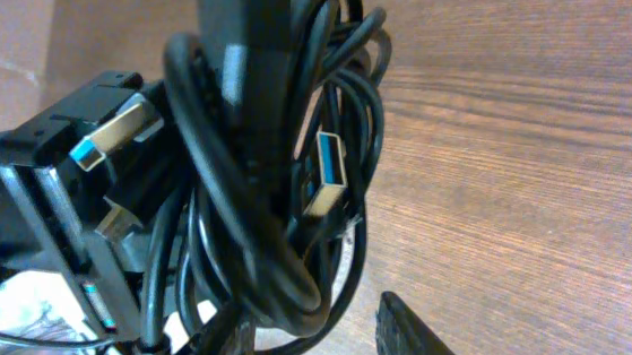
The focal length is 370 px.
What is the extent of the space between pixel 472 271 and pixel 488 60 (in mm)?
141

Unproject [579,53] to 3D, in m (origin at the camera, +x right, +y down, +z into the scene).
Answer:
(0.155, -0.073, 0.212)

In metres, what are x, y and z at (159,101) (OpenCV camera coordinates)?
(-0.060, -0.029, 0.140)

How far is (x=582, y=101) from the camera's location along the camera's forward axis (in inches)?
8.26

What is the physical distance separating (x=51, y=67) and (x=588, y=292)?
0.88 m

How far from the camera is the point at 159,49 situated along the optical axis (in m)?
0.48

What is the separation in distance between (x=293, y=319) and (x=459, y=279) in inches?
7.34

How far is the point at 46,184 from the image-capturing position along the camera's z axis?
0.11 meters

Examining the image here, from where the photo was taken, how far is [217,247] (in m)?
0.09

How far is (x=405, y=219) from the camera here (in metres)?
0.27

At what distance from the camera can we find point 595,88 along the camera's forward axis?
206mm

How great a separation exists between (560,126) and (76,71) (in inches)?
28.45

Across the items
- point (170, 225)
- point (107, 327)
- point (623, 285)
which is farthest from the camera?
point (623, 285)

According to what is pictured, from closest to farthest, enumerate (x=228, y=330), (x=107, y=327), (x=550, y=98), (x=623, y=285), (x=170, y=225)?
(x=228, y=330) → (x=170, y=225) → (x=107, y=327) → (x=623, y=285) → (x=550, y=98)

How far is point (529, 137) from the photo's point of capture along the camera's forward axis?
22.5 centimetres

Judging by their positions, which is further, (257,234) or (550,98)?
(550,98)

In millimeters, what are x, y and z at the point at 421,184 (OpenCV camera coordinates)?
(76, 5, 265)

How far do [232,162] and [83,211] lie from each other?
0.07 meters

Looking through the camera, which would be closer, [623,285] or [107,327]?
[107,327]

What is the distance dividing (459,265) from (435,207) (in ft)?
0.14

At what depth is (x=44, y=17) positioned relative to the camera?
28.05 inches

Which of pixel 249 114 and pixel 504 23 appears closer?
pixel 249 114

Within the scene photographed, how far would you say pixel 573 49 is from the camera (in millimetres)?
213
